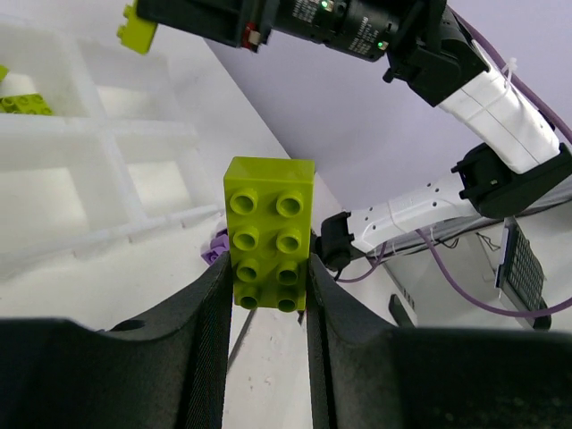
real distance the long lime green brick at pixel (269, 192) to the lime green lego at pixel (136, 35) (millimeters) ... 237
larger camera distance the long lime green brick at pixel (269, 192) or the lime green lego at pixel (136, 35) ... lime green lego
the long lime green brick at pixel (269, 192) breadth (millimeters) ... 30
